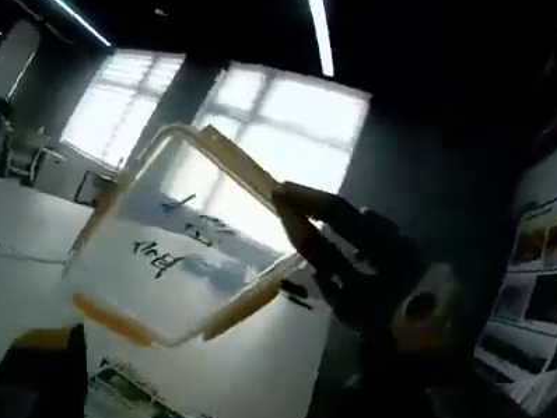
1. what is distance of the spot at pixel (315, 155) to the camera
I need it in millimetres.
Approximately 2772mm.
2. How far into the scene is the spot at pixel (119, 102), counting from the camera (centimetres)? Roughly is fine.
About 341cm from the camera.
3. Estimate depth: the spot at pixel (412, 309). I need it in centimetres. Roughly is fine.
Approximately 19cm.
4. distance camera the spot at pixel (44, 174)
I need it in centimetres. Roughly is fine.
Maybe 262cm.
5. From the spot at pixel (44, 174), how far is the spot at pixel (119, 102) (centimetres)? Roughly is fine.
Approximately 144cm.
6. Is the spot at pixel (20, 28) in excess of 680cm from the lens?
Nope.
